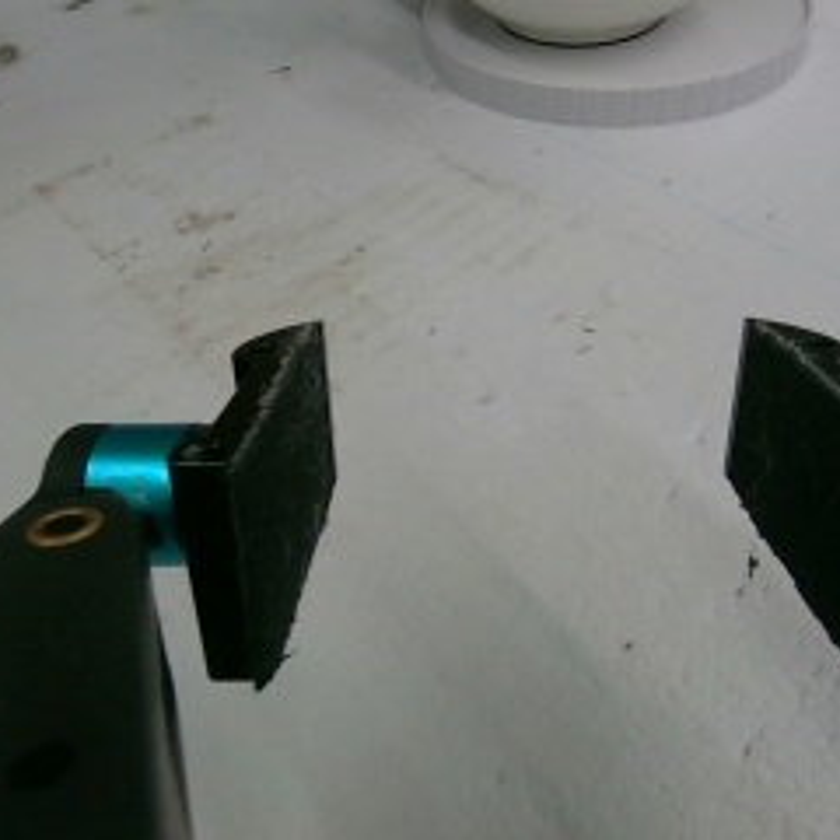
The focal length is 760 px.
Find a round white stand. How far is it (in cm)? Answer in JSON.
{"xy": [722, 54], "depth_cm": 29.4}
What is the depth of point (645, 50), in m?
0.300
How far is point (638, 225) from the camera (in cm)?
24.8
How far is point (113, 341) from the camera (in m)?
0.230
